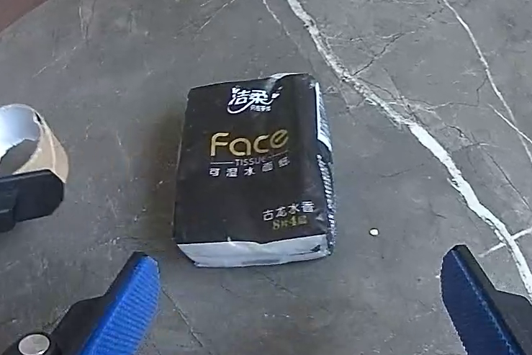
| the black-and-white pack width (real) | 5.5 cm |
